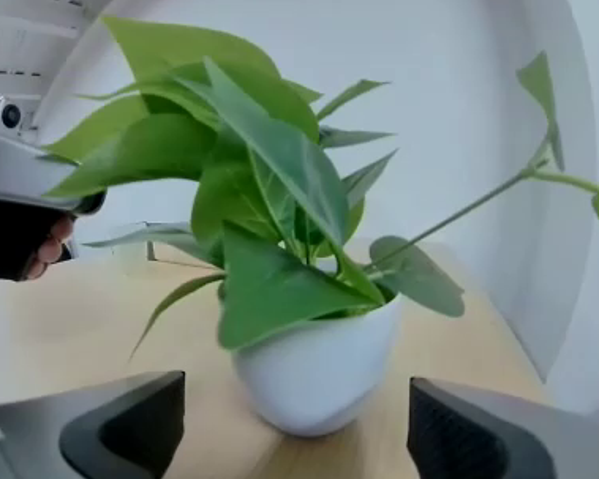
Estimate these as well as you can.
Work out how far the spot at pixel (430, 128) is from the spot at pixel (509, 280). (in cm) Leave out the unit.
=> 52.9
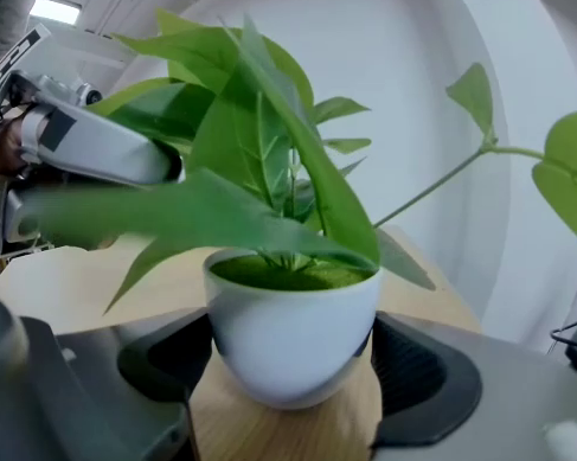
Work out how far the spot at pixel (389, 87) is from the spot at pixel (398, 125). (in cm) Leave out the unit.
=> 17.8
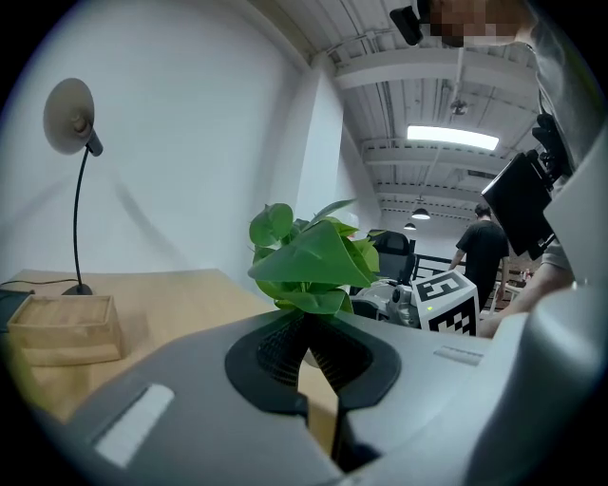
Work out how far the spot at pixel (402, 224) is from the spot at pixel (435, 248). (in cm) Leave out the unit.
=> 147.2
